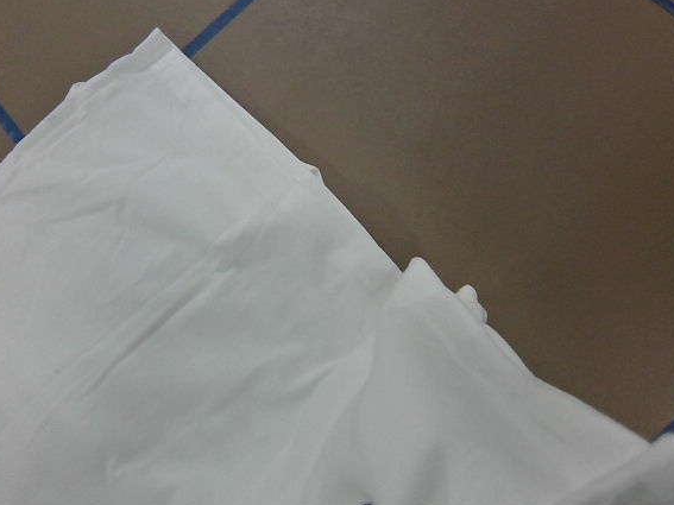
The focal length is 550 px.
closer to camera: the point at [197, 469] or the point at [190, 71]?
point at [197, 469]
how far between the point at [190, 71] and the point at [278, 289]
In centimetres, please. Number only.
17.2
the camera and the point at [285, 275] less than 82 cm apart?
yes
